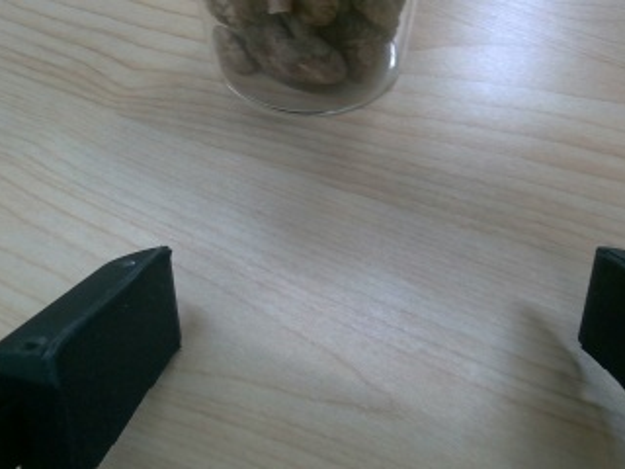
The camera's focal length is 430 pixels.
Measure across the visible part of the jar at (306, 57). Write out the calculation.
Physical size ≈ 5.5 cm
Opposite edges: (217, 57), (401, 57)
Size in pixels = 401 - 217 = 184 px
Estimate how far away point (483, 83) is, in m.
0.141
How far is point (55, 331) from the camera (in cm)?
5.7
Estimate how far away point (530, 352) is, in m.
0.099
